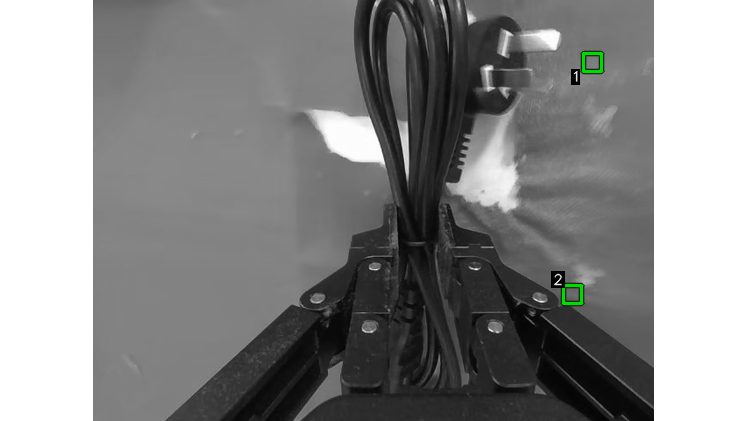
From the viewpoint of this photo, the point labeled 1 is 0.176 m away.
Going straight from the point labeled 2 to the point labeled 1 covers 0.117 m.
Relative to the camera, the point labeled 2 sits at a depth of 0.196 m.
